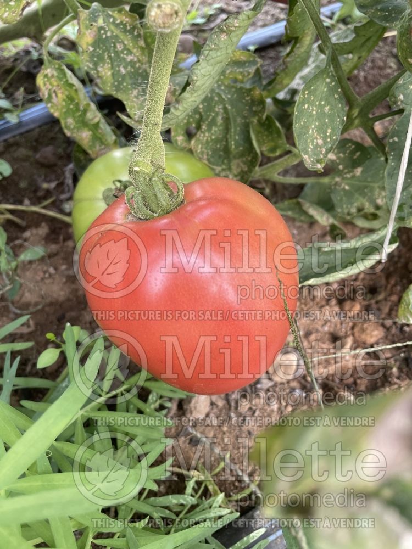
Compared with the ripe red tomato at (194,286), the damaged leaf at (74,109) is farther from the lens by 3.9 inches.
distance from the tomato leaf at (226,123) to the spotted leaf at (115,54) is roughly 2.5 inches
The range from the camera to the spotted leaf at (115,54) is 12.7 inches.
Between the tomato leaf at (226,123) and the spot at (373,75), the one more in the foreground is the tomato leaf at (226,123).
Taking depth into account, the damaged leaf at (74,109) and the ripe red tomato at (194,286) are 5.9 inches apart.
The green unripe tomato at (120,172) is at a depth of 13.2 inches.
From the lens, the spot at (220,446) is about 13.5 inches away.
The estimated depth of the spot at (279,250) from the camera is 10.8 inches.
